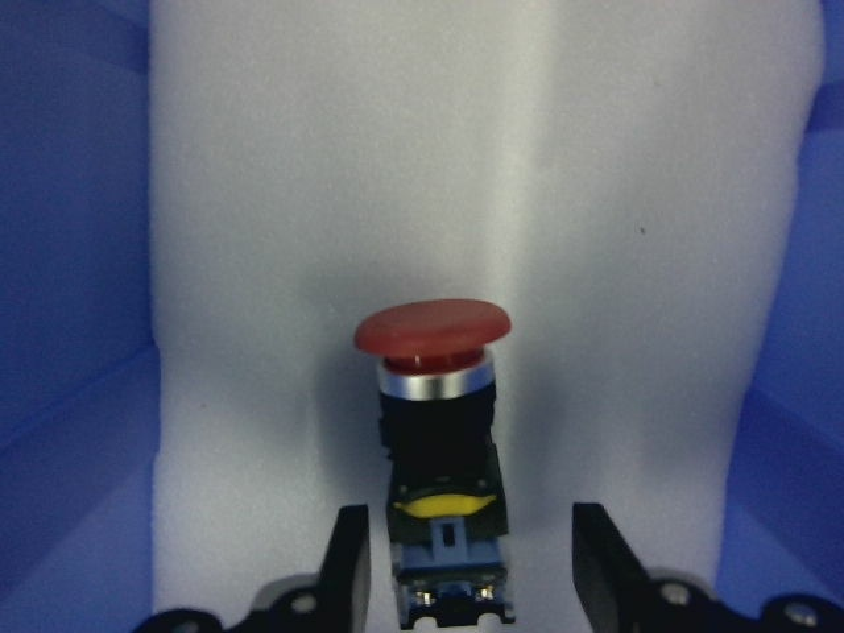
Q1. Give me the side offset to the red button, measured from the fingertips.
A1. Left by 0.008 m

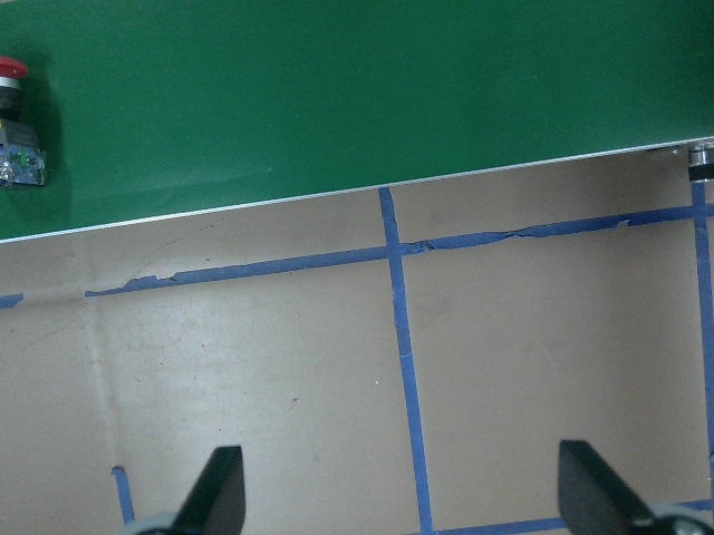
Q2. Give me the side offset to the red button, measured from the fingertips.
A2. Left by 0.232 m

